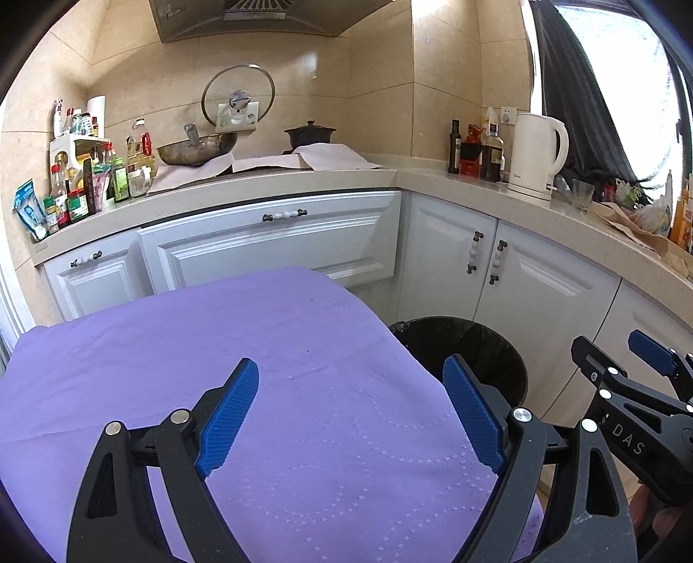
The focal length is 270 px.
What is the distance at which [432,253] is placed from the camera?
80.2cm

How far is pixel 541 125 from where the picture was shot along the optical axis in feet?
1.62

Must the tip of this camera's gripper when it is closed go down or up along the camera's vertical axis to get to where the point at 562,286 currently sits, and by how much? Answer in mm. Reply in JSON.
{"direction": "up", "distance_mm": 45}

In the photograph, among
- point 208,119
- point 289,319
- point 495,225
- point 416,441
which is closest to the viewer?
point 416,441

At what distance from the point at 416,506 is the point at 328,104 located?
1.45 metres

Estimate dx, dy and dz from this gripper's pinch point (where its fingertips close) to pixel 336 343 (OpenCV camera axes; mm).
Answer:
(-17, 33, 207)

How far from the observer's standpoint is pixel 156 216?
0.52 meters

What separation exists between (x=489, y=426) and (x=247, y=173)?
74.9cm

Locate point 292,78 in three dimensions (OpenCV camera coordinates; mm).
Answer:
(-270, -1003, 937)

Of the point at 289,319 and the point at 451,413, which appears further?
the point at 289,319

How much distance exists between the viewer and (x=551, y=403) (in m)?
0.50

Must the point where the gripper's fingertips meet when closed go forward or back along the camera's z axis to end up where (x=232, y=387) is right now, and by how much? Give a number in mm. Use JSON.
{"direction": "back", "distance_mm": 42}

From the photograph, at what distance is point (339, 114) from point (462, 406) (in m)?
1.41

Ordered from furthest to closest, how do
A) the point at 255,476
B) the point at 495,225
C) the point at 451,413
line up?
the point at 495,225 > the point at 451,413 > the point at 255,476

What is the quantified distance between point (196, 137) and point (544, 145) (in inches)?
38.93

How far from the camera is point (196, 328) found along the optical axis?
35.2 cm

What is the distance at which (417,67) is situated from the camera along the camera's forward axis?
0.72m

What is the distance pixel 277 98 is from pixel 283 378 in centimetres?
122.6

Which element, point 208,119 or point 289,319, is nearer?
point 289,319

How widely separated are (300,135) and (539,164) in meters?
0.82

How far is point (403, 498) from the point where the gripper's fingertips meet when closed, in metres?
0.15

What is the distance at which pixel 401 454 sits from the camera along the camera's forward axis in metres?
0.20

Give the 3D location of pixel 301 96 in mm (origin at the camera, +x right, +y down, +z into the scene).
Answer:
(-232, -927, 1006)

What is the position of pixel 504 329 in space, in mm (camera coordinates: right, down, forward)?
(411, 103, 617)

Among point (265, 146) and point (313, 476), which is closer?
point (313, 476)

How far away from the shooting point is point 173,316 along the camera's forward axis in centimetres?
37.0

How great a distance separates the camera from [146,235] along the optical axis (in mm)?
494
